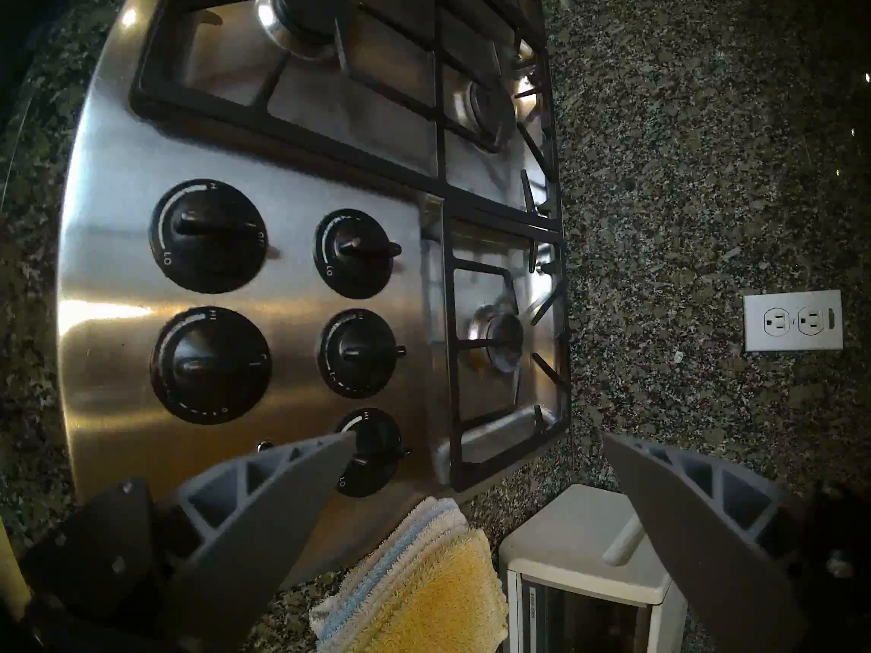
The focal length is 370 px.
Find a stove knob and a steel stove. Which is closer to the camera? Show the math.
Stove knob: at (211, 357), depth ≈ 19.6 cm
Steel stove: at (312, 239), depth ≈ 25.3 cm
Compare the depths: 19.6 < 25.3
Answer: stove knob
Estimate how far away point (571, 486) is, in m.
0.561
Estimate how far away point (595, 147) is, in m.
0.536
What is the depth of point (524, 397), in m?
0.455
